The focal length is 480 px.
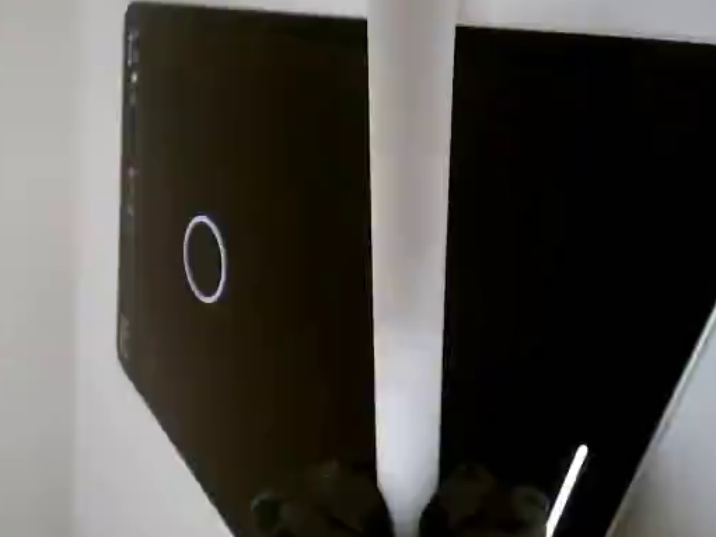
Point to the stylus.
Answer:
(412,189)

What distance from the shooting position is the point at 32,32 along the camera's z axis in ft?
1.041

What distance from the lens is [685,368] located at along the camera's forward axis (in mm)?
80

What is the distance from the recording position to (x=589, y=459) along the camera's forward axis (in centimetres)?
9.1

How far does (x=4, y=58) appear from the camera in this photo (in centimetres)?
31.3
